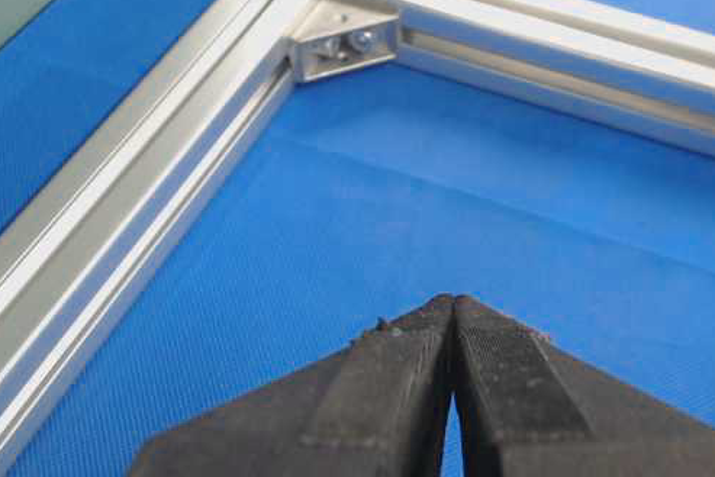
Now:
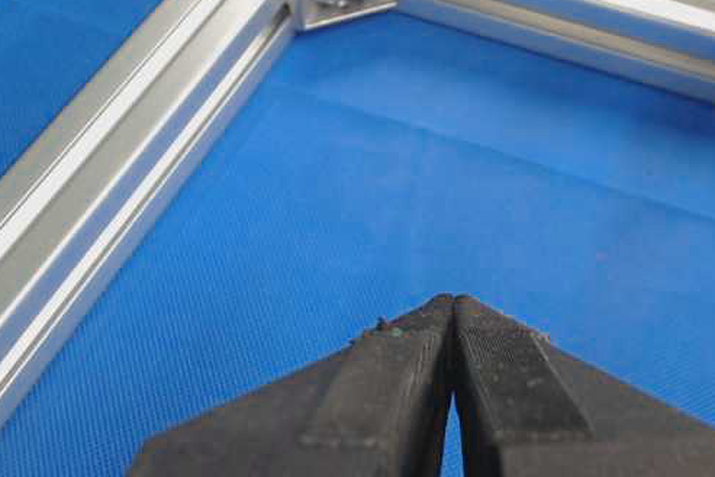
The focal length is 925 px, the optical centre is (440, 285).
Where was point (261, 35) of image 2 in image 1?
[262, 87]
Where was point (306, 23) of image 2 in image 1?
[306, 75]
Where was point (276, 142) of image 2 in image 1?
[276, 192]
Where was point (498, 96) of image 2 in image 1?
[494, 147]
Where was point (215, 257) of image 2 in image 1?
[215, 305]
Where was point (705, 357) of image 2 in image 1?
[699, 406]
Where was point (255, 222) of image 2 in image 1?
[256, 271]
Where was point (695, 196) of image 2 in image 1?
[688, 246]
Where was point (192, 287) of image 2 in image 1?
[192, 335]
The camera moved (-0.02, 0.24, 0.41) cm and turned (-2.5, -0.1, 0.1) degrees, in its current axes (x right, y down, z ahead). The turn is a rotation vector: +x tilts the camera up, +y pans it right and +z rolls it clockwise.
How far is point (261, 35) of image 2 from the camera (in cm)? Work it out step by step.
In image 1: (262, 87)
Lens distortion: small
Corrected for the turn = (262, 87) rotated by (2.5, 0.1, -0.1) degrees = (261, 45)
Shift in y = 45 - 35 = 10 px
Pixels from centre = 45 - 285 = -240 px
Depth = (focal length · move down - pixels from centre · move ahead) / shift = (925 · 0.24 - (-240) · 0.41) / 10 = (222 - (-98.4)) / 10 = 320.4 / 10 = 32.0 cm
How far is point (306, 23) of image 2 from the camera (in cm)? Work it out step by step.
In image 1: (306, 75)
Lens distortion: small
Corrected for the turn = (306, 75) rotated by (2.5, 0.1, -0.1) degrees = (306, 32)
Shift in y = 32 - 23 = 9 px, too small to triangulate
Depth ≈ 32.3 cm
